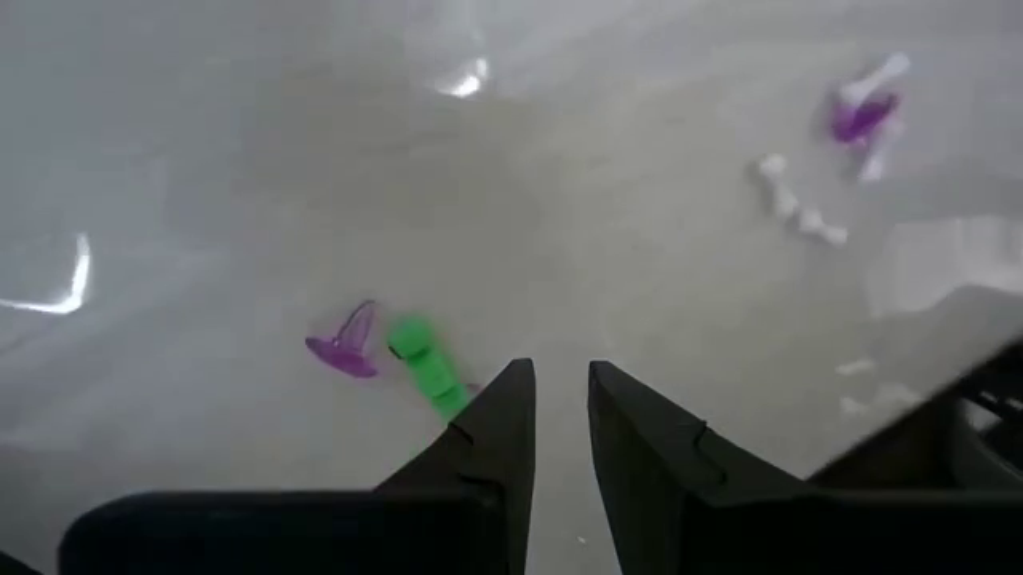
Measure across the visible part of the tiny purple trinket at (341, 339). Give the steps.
Actual size: about 1.8 cm
Endpoints: (306, 339), (366, 339)
Size in the image = 366 - 306 = 60 px
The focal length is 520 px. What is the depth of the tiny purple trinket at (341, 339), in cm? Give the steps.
Distance from the camera = focal length * actual size / size in the image = 520 * 1.8 / 60 = 15.6 cm
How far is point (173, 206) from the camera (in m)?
0.13
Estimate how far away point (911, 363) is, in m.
0.26
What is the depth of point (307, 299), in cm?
15.4
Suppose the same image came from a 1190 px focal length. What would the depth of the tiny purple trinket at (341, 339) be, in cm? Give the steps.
Distance from the camera = focal length * actual size / size in the image = 1190 * 1.8 / 60 = 35.7 cm
